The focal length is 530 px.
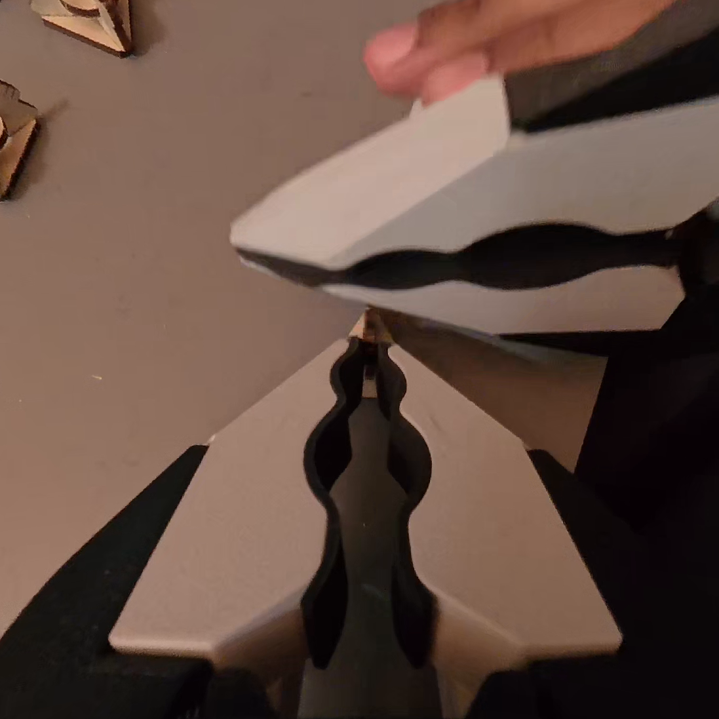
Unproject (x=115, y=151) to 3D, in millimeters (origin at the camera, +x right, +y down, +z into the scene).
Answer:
(-75, -63, 173)

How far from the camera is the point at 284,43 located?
0.194m

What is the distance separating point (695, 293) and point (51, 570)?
168mm

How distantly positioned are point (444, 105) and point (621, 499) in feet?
0.417

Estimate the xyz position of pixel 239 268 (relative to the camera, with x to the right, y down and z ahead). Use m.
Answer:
(-0.036, -0.026, 0.165)

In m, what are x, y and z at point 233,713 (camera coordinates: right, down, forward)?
(-0.013, 0.039, 0.054)

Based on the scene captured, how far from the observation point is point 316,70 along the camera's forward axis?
0.632 feet

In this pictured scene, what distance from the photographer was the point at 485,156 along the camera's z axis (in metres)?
0.089

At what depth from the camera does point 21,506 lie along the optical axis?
136mm

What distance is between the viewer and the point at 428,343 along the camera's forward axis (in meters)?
0.164

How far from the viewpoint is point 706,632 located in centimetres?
6.2

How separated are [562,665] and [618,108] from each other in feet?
0.256

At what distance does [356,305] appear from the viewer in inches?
6.51

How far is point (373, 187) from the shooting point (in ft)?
0.331

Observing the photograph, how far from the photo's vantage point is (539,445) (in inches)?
6.19
